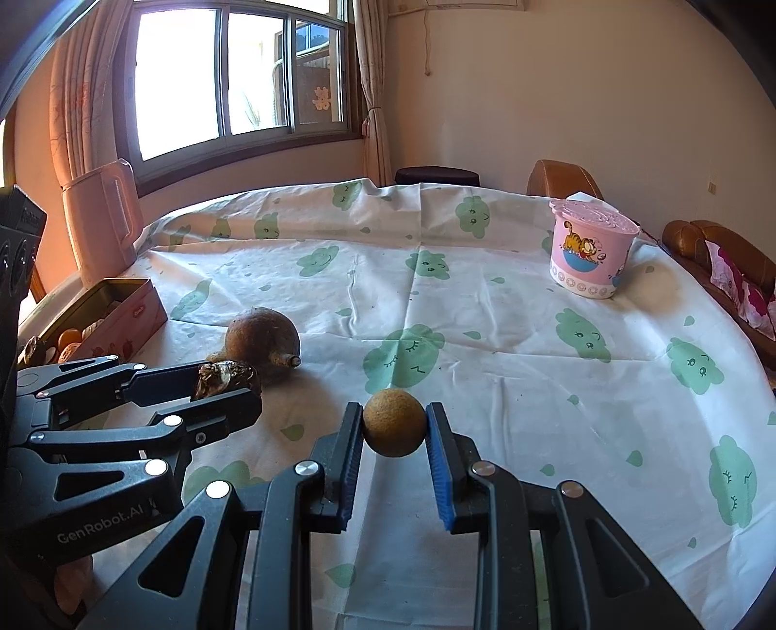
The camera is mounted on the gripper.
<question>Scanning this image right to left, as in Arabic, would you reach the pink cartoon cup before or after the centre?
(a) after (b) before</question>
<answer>(b) before</answer>
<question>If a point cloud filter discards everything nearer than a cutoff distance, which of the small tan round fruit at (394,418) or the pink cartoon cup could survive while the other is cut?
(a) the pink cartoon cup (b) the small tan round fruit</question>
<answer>(a) the pink cartoon cup</answer>
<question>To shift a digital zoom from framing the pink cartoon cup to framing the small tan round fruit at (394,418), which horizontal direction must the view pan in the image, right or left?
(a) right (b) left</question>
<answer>(b) left</answer>
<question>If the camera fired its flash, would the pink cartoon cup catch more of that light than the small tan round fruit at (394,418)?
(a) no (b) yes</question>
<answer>(a) no</answer>
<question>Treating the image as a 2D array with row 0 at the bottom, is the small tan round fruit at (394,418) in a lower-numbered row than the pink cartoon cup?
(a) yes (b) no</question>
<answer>(a) yes</answer>
